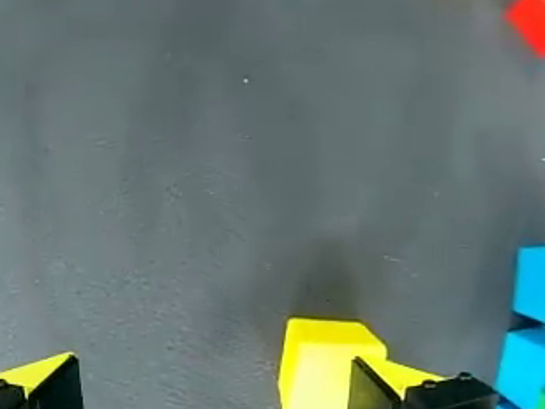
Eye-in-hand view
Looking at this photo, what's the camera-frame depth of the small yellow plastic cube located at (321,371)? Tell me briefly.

The depth is 105 millimeters.

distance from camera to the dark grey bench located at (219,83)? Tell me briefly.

It's 138 millimeters away.

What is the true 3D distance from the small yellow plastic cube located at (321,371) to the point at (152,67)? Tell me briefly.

About 127 millimeters.

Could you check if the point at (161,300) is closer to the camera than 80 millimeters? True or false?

False.

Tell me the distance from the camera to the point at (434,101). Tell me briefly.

About 142 millimeters from the camera.

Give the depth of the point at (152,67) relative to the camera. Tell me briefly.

Around 137 millimeters.

